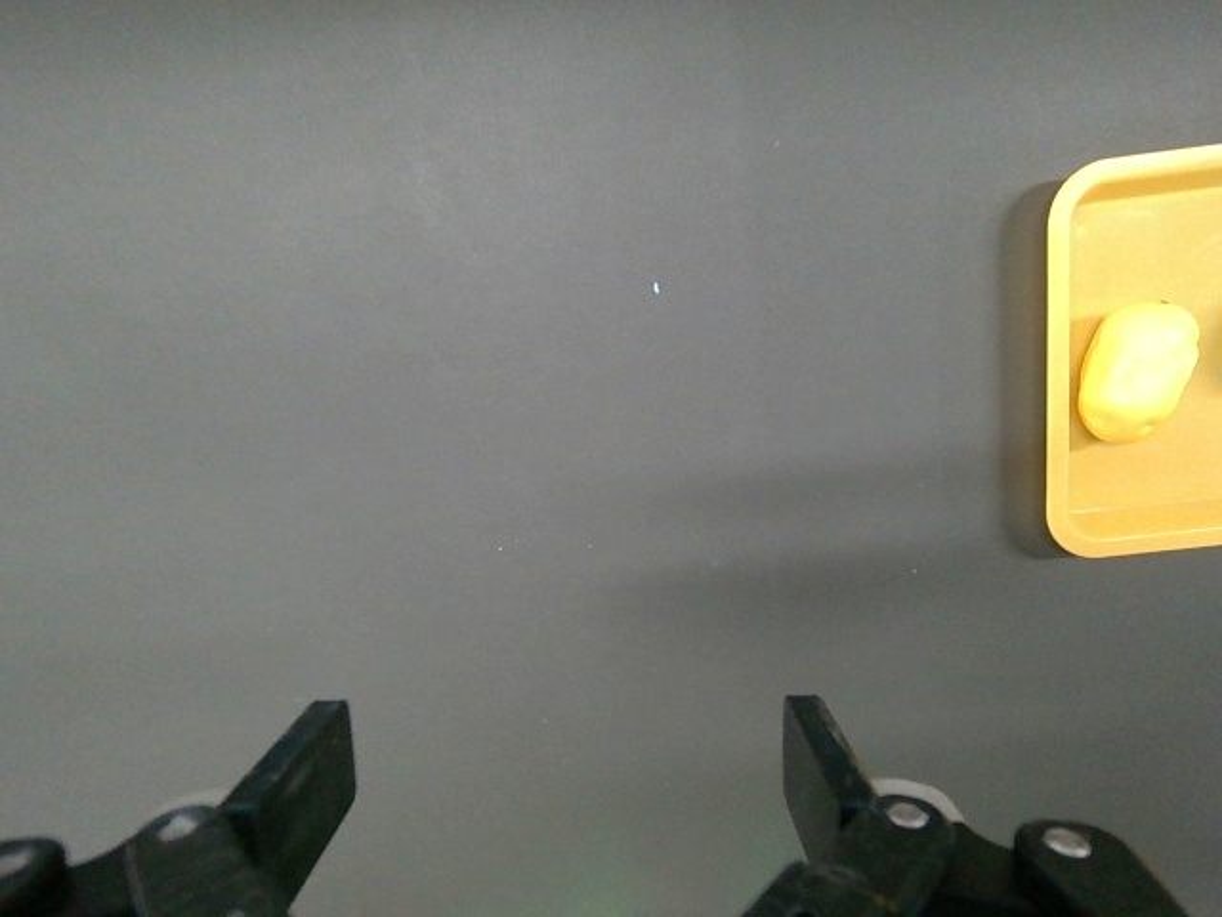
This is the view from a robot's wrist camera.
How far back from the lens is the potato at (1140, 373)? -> Roughly 456 millimetres
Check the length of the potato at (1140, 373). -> Roughly 90 millimetres
